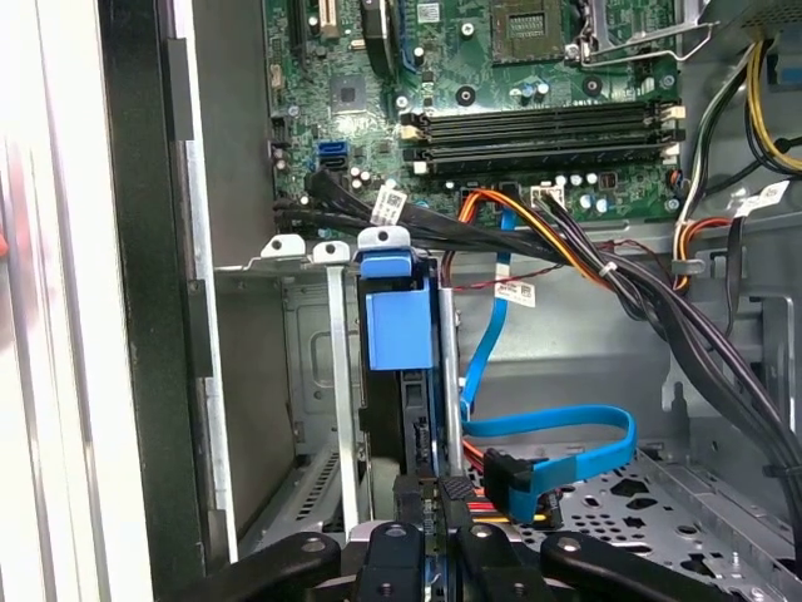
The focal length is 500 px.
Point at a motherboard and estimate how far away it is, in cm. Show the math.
Pixel: (432, 99)
Opposite edges: (270, 110), (683, 110)
Span in the image = 683 − 270 = 413 px
Actual span ≈ 24.2 cm
Distance from the camera = focal length × actual span ÷ span in the image = 500 × 24.2 ÷ 413 = 29.3 cm
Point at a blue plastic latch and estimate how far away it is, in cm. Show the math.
Pixel: (399, 316)
Opposite edges: (397, 291), (401, 369)
Span in the image = √((401 − 397)² + (369 − 291)²) = 78 px
Actual span ≈ 2.6 cm
Distance from the camera = focal length × actual span ÷ span in the image = 500 × 2.6 ÷ 78 = 16.7 cm
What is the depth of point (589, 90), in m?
0.29
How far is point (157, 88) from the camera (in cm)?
15.2
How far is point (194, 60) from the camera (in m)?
0.16
